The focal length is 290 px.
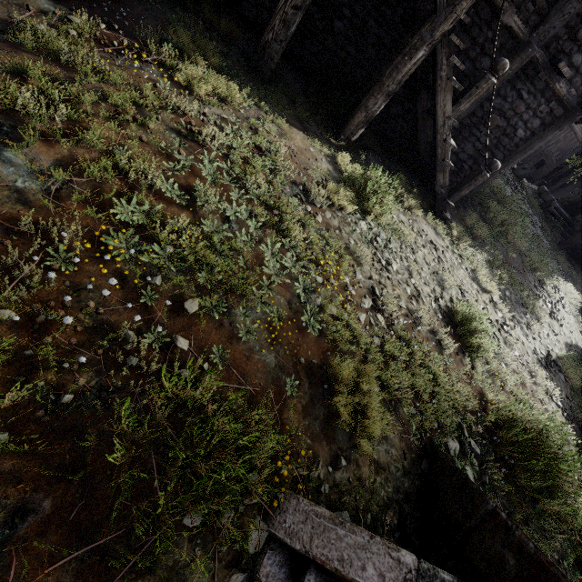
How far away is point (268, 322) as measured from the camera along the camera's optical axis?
3248 millimetres

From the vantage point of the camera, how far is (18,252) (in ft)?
7.27

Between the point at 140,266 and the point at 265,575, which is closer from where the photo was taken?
the point at 265,575

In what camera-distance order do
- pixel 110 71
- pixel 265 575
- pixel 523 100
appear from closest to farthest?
pixel 265 575, pixel 110 71, pixel 523 100

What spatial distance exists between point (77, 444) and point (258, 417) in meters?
1.35

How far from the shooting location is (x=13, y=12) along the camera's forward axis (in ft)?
12.2

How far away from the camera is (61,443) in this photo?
6.08ft

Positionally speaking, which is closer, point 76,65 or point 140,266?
point 140,266

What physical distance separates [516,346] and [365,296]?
547 centimetres

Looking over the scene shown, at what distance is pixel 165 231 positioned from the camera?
9.34 ft

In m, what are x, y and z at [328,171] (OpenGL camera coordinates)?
(0.77, 2.44, -5.94)

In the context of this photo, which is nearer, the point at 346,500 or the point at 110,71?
the point at 346,500

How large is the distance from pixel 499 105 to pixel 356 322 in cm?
845

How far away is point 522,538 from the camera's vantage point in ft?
7.93

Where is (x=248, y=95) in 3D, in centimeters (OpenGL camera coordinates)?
(-79, 365, -545)

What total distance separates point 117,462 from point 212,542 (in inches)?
34.4

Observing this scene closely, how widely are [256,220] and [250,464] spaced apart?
2.80m

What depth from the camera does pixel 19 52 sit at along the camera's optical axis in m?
3.33

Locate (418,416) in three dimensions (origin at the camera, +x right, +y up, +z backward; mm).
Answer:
(1689, -1665, -3848)

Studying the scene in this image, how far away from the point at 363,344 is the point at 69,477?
3.26 m

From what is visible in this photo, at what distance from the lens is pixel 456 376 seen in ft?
15.9

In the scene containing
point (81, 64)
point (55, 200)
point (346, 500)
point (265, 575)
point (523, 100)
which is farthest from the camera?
point (523, 100)

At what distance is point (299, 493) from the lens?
8.18ft
